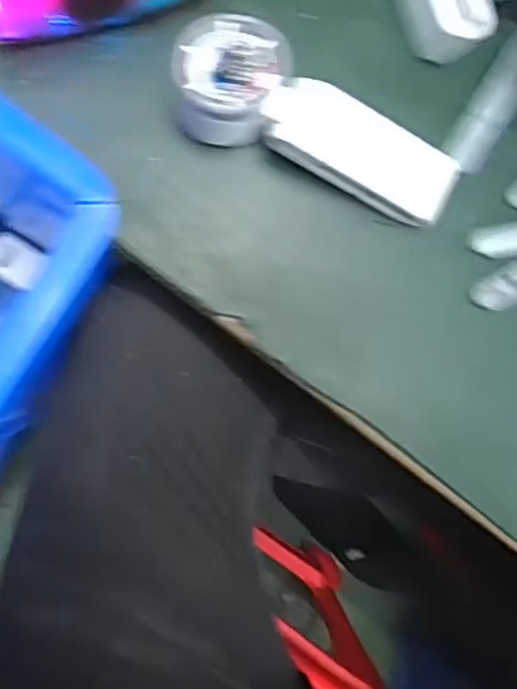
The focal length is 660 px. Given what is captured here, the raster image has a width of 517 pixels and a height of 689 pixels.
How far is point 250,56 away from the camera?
35.8 centimetres

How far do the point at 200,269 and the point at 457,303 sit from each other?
153 millimetres

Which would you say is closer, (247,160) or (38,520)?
(247,160)

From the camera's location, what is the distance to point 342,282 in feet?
1.376

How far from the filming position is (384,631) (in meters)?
1.129

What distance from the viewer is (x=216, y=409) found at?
470 mm

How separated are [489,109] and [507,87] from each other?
1.6 centimetres

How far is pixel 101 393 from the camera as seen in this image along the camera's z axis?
439mm

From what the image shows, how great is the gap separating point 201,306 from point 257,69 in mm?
140

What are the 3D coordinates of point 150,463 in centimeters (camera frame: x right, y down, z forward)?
(-7.7, 7.9, 45.1)

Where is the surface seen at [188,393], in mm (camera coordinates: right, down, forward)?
(-52, 32, 460)

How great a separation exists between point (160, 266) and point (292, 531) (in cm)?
84.4

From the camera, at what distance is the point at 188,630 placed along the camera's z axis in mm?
456

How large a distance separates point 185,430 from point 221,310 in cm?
10.0

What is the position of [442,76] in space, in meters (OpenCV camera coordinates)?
(0.107, -0.167, 0.433)

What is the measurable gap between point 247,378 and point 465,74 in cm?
23.6

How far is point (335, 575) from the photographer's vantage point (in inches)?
44.90

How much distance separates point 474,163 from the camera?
0.425 meters

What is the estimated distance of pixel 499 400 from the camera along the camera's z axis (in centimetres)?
44.5
